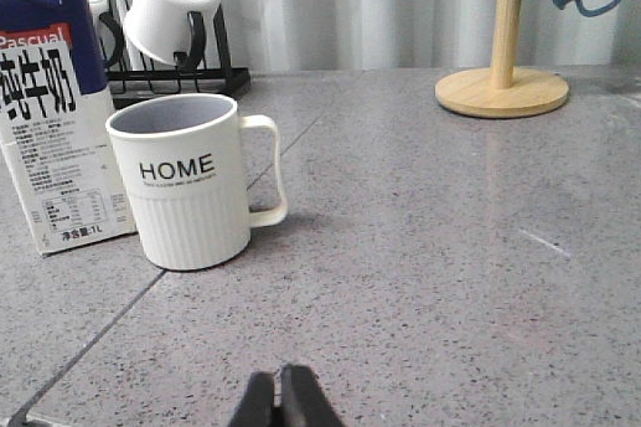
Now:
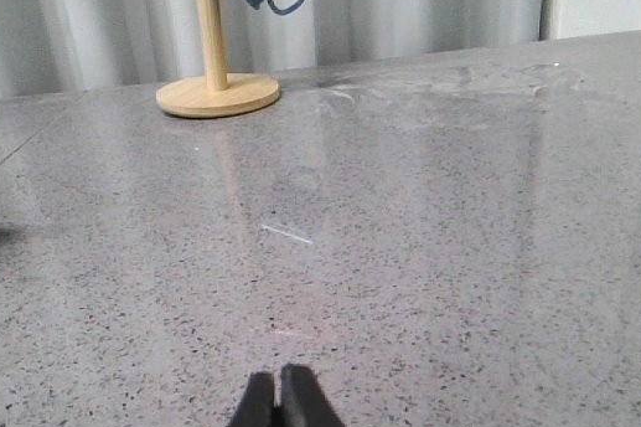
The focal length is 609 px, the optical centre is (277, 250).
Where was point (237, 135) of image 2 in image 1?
[517, 144]
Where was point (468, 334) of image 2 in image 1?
out of view
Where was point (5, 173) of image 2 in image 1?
[296, 154]
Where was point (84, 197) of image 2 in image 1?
[366, 193]
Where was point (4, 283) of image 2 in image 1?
[303, 270]
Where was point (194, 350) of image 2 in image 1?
[473, 380]
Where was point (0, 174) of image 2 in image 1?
[292, 155]
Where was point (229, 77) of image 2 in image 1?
[515, 74]
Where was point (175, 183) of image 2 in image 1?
[452, 191]
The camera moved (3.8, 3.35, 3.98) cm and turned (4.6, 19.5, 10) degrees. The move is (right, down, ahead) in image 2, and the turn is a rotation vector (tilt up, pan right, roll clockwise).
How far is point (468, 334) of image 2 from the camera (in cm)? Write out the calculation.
Match in image 1: out of view, so can't triangulate
Depth ≈ 24.9 cm
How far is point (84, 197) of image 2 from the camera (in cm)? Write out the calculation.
Match in image 1: (366, 193)
Lens distortion: small
Without the rotation = (366, 193) rotated by (-4.6, -19.5, -10) degrees = (150, 246)
Shift in x = 150 - 84 = 66 px
Pixels from centre = 150 - 277 = -127 px
Depth = (focal length * move right - pixels from centre * move ahead) / shift = (609 * 3.8 - (-127) * 3.98) / 66 = (2314.2 - (-505.46)) / 66 = 2819.66 / 66 = 42.7 cm
